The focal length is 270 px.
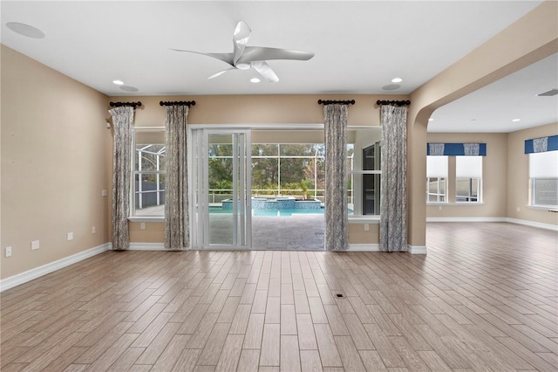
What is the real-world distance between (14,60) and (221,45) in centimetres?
261

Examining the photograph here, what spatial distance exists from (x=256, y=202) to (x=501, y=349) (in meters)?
11.0

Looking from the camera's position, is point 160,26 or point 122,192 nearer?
point 160,26

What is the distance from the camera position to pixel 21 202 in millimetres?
3486

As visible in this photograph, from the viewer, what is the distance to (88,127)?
4.69 meters

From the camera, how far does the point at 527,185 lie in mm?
8094

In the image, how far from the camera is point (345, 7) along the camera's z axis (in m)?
2.56

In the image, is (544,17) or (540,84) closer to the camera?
(544,17)

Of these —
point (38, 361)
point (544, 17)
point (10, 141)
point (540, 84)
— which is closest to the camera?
point (38, 361)

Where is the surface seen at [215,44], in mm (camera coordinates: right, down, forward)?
(-766, -1717, 3281)

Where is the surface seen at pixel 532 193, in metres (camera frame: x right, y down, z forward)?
(7.48, 0.22, 8.00)

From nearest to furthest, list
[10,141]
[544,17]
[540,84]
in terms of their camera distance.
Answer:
[544,17], [10,141], [540,84]

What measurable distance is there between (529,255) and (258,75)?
5.64 metres

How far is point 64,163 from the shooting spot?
4.17m

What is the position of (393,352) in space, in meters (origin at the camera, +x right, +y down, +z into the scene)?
(0.88, 1.27, 2.08)

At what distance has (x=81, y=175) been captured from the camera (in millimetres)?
4527

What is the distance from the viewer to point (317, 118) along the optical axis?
5090 mm

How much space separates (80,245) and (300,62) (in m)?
4.55

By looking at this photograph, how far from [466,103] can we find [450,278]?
12.2ft

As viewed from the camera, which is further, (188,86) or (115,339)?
(188,86)

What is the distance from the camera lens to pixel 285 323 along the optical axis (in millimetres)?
2492

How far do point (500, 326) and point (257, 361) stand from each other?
221cm

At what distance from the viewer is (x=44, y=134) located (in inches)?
150
